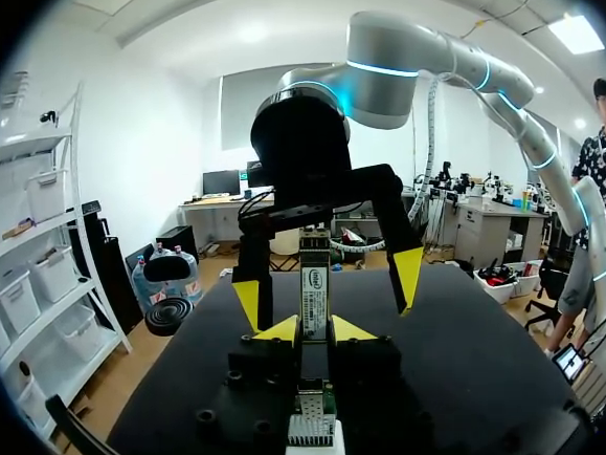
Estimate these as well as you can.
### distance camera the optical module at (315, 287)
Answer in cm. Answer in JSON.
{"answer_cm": 11.2}

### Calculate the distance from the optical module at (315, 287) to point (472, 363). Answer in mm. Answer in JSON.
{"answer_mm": 326}

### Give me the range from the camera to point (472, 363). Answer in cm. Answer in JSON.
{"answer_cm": 21.5}

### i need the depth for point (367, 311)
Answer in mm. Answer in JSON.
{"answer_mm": 398}

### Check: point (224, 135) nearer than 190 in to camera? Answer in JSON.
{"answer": true}

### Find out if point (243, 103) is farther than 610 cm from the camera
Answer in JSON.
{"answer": false}

